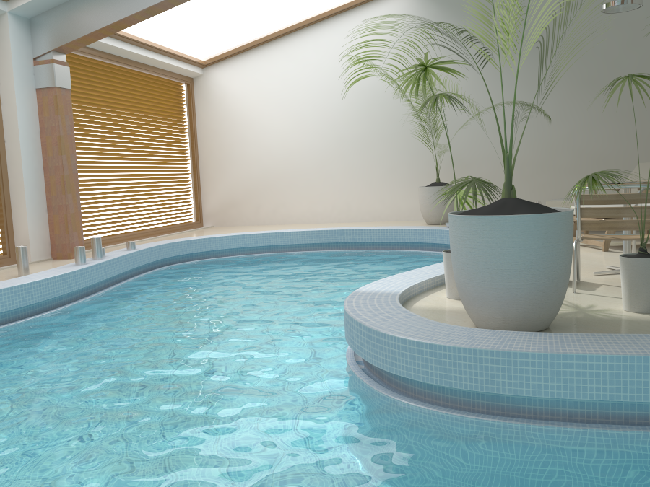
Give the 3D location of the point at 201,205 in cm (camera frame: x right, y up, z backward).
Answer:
(-252, 78, -1306)

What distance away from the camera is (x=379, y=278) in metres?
7.12

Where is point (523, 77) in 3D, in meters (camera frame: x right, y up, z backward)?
(3.46, 2.89, -11.22)

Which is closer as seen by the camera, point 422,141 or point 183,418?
point 183,418

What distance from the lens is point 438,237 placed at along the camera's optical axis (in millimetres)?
9086

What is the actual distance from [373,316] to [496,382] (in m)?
0.93

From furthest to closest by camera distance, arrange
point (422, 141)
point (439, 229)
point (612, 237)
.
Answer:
point (422, 141) > point (439, 229) > point (612, 237)

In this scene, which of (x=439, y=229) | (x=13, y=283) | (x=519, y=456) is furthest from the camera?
(x=439, y=229)

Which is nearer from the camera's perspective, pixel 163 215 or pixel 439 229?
pixel 439 229

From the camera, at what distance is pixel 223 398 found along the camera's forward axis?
3.38 metres

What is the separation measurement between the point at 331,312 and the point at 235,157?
7886 mm

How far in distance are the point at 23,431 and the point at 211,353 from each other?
1.43 meters

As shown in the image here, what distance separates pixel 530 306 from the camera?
131 inches

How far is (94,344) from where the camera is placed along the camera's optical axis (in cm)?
469

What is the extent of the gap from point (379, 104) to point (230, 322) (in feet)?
25.0

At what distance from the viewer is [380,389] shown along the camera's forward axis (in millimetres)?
3386

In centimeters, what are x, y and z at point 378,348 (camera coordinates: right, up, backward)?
(28, -55, -335)

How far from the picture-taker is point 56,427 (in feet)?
10.1

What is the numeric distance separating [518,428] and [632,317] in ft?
4.23

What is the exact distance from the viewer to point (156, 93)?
471 inches

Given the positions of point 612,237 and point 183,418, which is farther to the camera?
point 612,237

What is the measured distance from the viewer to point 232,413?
3.17 meters

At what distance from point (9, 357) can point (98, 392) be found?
1270 millimetres
